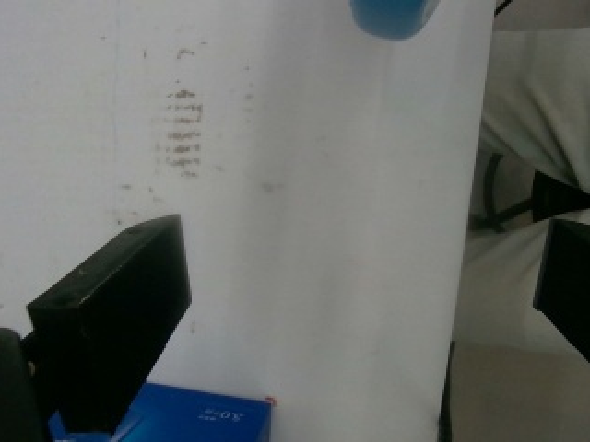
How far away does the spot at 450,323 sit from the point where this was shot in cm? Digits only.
32.0
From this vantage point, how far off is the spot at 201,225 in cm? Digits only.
34.5
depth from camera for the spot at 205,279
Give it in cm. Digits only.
34.9
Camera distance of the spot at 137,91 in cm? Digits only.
34.1
